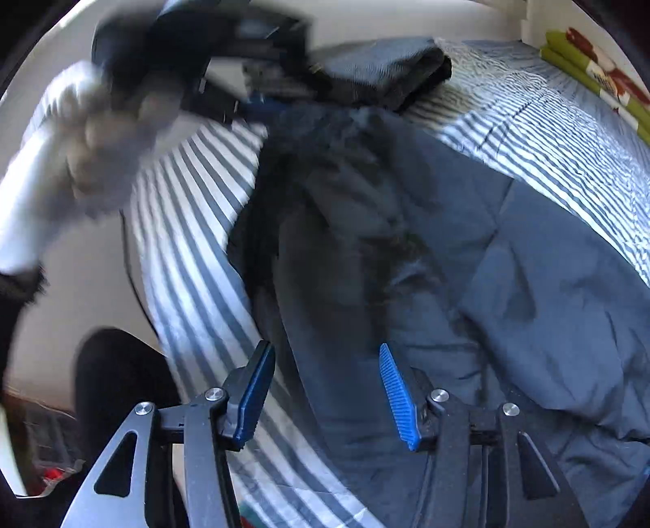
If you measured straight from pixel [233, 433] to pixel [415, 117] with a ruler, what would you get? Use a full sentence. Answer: The 3D distance between pixel [233, 433] and pixel [415, 117] comes to 369 millimeters.
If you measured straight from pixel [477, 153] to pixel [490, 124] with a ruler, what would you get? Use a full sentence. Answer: The 3D distance between pixel [477, 153] and pixel [490, 124] comes to 92 millimeters.
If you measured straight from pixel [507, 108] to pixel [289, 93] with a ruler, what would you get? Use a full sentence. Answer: The 3D distance between pixel [507, 108] and pixel [289, 93] comes to 355 millimeters.
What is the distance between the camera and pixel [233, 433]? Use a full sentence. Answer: From the lens, pixel [233, 433] is about 60 millimeters away.
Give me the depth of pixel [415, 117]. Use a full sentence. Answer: Seen from the camera, pixel [415, 117] lies at a depth of 270 millimeters.
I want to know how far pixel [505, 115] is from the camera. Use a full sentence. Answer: From where the picture was taken, pixel [505, 115] is about 251 millimeters away.
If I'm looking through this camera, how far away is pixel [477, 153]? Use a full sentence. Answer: The photo places pixel [477, 153] at a depth of 228 millimeters.
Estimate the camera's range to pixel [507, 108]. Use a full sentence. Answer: The estimated depth of pixel [507, 108] from the camera is 259 millimeters.
